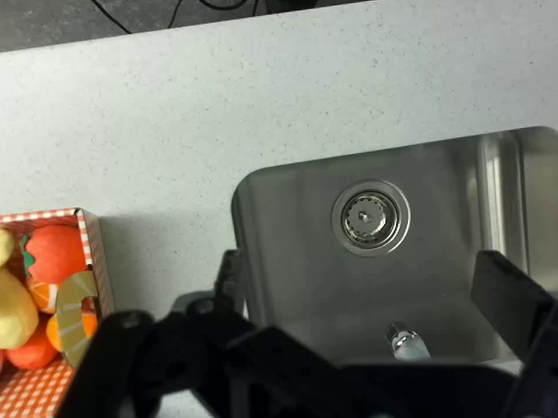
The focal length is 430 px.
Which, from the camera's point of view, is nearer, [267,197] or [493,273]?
[493,273]

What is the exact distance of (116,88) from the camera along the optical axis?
17.01 inches

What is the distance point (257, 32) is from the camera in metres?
0.434

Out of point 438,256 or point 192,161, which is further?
point 438,256

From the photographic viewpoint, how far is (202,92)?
43.9cm

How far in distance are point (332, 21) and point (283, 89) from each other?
84mm

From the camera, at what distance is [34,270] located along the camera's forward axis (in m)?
0.364

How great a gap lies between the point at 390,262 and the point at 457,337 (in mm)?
155

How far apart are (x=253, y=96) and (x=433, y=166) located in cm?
31.1

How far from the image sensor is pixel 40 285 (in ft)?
1.243

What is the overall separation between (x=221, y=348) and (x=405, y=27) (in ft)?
1.427

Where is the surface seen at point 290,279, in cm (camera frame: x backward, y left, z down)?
(-63.1, -1.7, 10.5)

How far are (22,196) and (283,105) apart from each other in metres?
0.286

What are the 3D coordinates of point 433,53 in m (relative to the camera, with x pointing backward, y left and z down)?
(-0.449, -0.162, -0.163)

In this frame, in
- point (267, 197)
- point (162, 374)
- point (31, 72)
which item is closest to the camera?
point (162, 374)

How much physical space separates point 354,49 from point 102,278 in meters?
0.337

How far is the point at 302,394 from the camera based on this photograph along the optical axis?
79 mm

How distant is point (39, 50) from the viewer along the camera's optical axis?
16.64 inches

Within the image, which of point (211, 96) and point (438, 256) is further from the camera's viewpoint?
point (438, 256)

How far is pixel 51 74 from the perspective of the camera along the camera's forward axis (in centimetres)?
42.5

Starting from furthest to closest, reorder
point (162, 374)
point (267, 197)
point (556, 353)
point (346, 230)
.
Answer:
point (346, 230)
point (267, 197)
point (162, 374)
point (556, 353)

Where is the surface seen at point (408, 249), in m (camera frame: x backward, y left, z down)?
(-0.643, -0.194, 0.061)

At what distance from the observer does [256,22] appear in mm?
433
